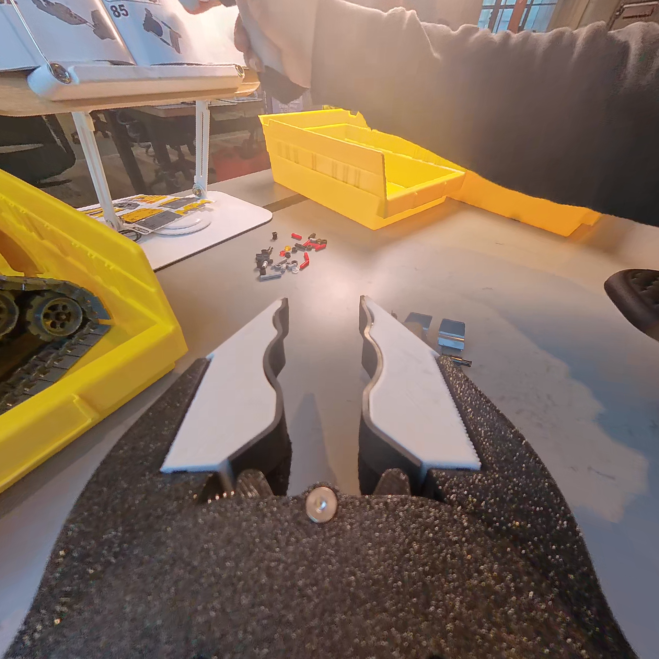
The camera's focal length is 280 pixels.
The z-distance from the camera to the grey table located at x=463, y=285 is 32.0 cm.
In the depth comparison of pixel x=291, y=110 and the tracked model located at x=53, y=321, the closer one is the tracked model located at x=53, y=321.
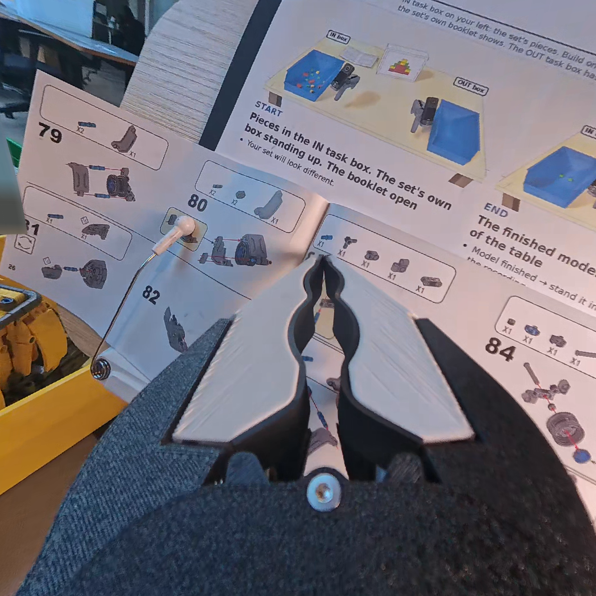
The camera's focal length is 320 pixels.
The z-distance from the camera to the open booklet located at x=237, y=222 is 16.9 cm.
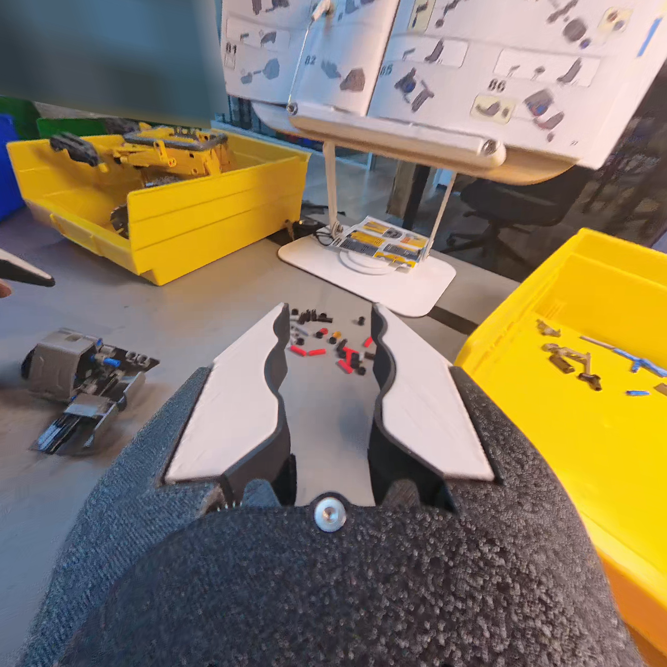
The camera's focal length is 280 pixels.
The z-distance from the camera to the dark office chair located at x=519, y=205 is 167.7 cm.
